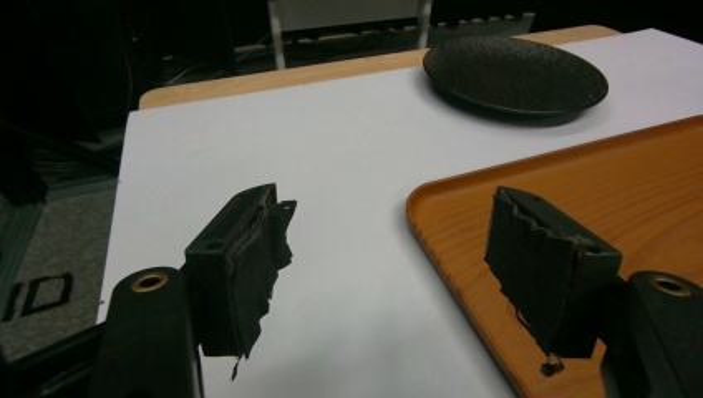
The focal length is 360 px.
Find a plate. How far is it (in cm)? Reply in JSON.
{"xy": [513, 77], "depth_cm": 44.2}
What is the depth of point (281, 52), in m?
1.677
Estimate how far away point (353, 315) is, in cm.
22.2
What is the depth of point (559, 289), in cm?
7.3
